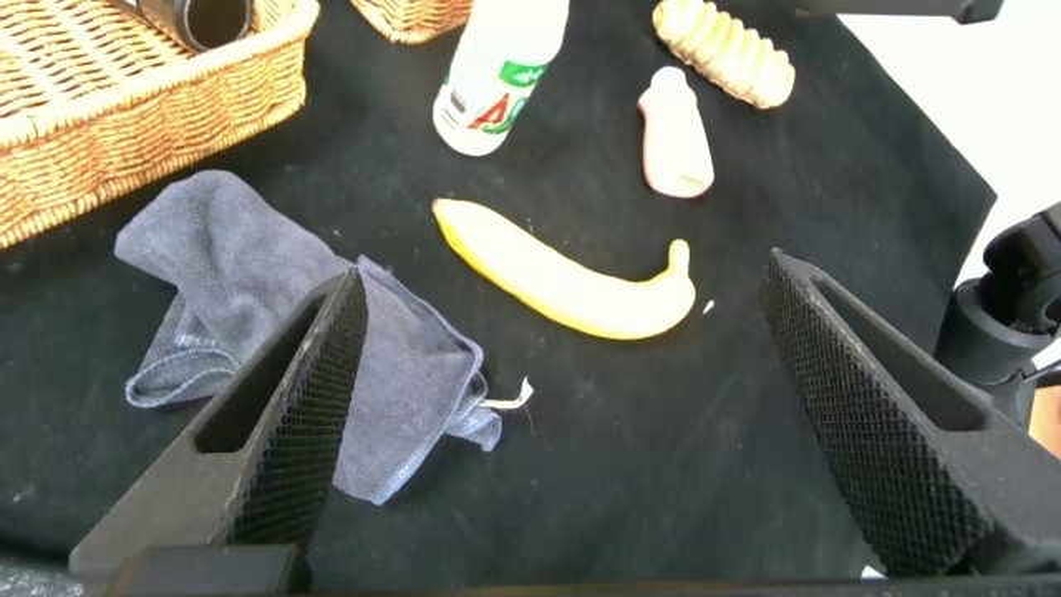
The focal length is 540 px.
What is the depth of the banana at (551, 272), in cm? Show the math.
Real span: about 15.8 cm
Edges: (457, 255), (694, 298)
Span in the image = sqrt((694 - 457)^2 + (298 - 255)^2) = 241 px
Distance = focal length * real span / span in the image = 540 * 15.8 / 241 = 35.4 cm
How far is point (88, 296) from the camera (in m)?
0.25
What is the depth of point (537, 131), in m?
0.40
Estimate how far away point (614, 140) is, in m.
0.42
